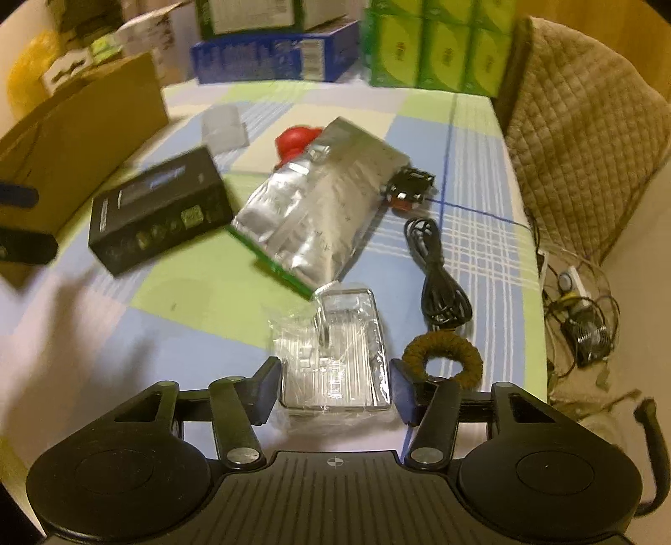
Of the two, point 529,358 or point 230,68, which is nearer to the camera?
point 529,358

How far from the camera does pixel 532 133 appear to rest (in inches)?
18.80

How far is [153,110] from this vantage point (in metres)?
0.352

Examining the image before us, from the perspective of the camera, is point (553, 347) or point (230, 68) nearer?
point (230, 68)

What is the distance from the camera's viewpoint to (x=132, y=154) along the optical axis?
1.146 ft

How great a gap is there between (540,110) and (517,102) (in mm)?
51

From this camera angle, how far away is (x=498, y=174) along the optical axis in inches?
11.89

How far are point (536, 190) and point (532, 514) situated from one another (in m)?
0.736

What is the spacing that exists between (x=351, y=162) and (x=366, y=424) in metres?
0.194

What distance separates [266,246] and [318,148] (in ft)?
0.295

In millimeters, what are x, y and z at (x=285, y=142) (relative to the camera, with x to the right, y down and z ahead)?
(-47, -140, 273)

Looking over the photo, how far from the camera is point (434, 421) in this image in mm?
70

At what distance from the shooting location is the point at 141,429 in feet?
0.189

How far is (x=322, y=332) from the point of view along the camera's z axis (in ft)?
0.498

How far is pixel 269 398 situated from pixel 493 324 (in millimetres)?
166

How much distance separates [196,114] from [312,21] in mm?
248

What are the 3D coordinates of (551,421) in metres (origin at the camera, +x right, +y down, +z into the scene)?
(0.056, 0.034, 0.061)

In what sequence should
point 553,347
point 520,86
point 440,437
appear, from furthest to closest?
point 553,347, point 520,86, point 440,437

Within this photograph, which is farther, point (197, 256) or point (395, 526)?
point (197, 256)

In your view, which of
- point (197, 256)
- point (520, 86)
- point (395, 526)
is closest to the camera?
point (395, 526)

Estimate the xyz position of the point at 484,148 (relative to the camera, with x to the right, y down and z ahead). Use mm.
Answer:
(188, -177, 333)

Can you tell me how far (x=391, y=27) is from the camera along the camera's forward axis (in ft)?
1.130

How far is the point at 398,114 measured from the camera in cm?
37.4
